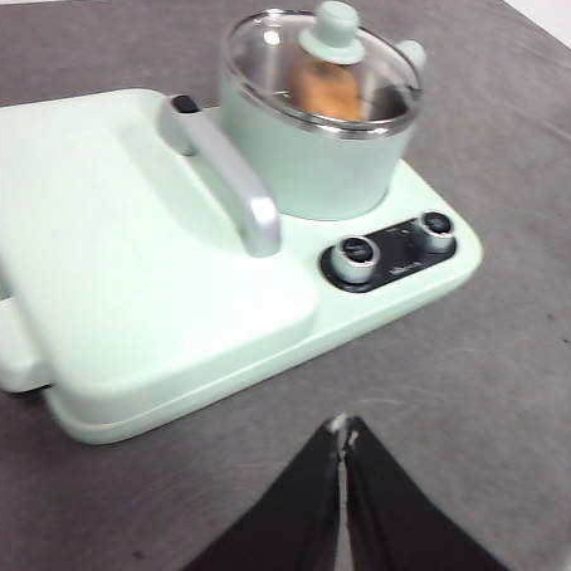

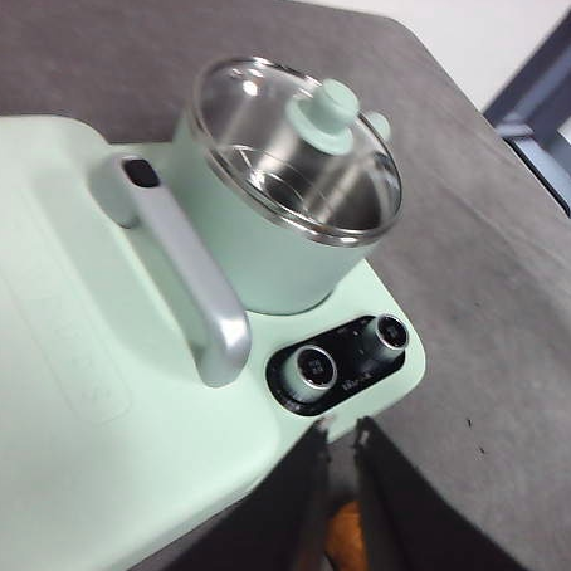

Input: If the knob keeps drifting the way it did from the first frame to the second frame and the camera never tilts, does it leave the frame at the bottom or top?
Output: bottom
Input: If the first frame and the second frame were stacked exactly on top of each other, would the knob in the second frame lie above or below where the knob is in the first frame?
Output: below
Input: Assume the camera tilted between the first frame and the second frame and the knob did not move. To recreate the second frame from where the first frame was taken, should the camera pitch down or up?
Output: up
